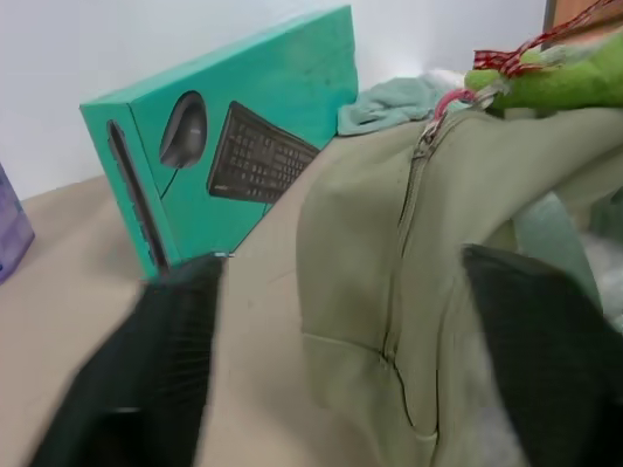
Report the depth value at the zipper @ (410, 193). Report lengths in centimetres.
Approx. 16.7 cm

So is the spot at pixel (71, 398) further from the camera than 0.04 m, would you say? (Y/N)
Y

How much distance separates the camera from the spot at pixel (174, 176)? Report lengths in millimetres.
Approx. 338 mm

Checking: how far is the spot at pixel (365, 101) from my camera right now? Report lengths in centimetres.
Approx. 67.9 cm

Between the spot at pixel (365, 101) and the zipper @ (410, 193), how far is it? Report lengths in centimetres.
Approx. 54.4 cm

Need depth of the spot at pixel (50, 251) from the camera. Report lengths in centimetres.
Approx. 46.2 cm

